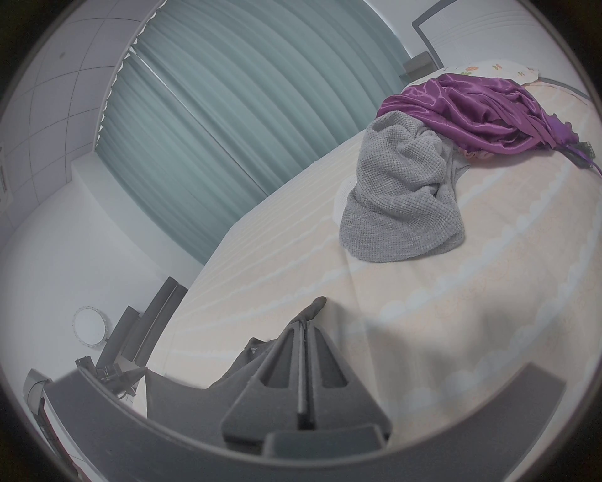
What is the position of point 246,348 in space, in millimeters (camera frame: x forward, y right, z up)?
(194, -75, -149)

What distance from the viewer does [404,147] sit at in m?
0.139

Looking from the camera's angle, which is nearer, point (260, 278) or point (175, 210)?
point (260, 278)

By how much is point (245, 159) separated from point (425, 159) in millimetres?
1440

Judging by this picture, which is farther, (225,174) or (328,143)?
(225,174)

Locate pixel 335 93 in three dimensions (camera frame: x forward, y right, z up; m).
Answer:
(0.916, 0.251, 1.079)

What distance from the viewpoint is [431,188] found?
0.425 ft

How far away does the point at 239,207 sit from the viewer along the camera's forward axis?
1593mm

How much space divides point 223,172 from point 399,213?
1.591 metres

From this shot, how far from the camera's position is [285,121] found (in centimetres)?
107.3

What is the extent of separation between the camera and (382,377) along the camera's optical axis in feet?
0.313

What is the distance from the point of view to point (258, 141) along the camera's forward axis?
118.1cm

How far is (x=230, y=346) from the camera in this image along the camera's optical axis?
0.785 feet

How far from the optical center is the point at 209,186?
4.797 ft

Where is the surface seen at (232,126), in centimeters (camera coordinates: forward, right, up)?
(110.4, -55.6, 93.4)

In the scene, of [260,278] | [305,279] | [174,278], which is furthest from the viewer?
[174,278]

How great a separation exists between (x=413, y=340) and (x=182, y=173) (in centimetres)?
199.8

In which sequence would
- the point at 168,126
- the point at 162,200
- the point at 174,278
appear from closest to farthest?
the point at 168,126
the point at 162,200
the point at 174,278

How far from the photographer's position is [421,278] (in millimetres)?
130

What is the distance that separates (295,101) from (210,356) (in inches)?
57.26

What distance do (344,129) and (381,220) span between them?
1251mm

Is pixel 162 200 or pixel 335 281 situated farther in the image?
pixel 162 200

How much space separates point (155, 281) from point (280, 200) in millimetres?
2125
